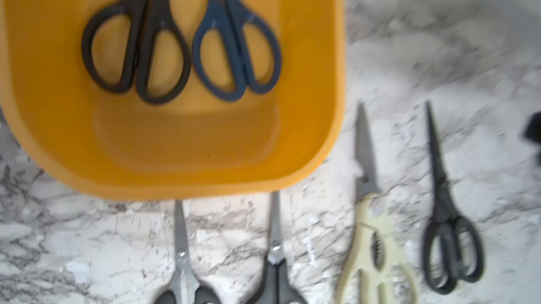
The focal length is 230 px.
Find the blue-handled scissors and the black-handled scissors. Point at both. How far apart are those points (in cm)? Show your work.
Blue-handled scissors: at (228, 14), depth ≈ 17.3 cm
Black-handled scissors: at (448, 223), depth ≈ 22.6 cm
Difference across the image ≈ 26.3 cm
Depth difference = 22.6 − 17.3 = 5.3 cm
Straight-line distance = √(difference across the image² + depth difference²) = √(26.3² + 5.3²) = 26.8 cm
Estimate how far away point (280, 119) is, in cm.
18.4
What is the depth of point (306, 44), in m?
0.154
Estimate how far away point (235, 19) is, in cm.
17.1
